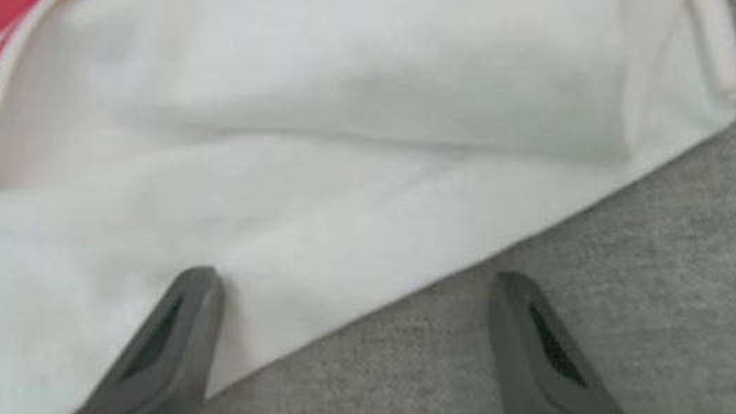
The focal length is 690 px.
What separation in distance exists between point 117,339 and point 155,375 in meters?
0.021

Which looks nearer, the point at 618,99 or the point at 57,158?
the point at 618,99

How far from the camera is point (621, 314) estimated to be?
9.3cm

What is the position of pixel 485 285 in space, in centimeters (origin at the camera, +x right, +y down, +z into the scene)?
(1.6, 1.1, 9.8)

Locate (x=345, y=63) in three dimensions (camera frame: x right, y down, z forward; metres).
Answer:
(-0.003, -0.018, 0.088)

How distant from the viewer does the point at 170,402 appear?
82mm

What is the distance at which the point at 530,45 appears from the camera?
3.26 inches

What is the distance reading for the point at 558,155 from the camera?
9.5 centimetres

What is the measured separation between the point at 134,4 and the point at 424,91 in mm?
46

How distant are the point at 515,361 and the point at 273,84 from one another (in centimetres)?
4.8

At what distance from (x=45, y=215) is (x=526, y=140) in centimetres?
7.1

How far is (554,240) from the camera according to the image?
0.099m

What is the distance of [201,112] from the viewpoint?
0.323ft

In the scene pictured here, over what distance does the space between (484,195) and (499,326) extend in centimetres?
1.8

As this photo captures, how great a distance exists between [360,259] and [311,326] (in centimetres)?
1.2

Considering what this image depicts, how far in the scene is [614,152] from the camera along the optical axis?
0.306ft

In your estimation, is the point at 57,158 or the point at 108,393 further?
the point at 57,158

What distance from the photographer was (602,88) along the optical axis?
3.32 inches

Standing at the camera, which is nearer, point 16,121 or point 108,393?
point 108,393

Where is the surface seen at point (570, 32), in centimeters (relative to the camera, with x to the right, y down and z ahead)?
(2.4, -2.1, 8.3)

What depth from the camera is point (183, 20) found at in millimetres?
99
